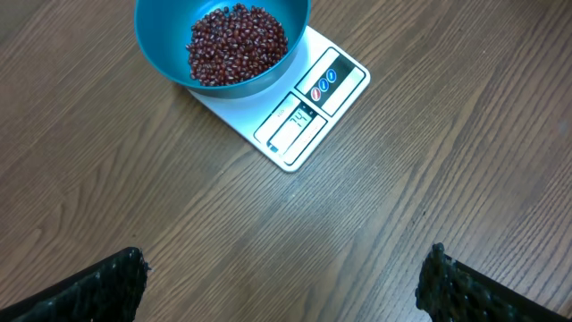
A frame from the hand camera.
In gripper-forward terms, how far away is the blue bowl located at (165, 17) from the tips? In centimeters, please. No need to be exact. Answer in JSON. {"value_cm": 27}
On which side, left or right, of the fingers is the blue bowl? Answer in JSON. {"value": "left"}
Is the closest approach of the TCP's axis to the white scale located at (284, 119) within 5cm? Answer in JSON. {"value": true}
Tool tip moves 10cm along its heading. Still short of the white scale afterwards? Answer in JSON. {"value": true}
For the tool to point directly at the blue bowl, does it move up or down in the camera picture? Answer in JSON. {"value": "up"}
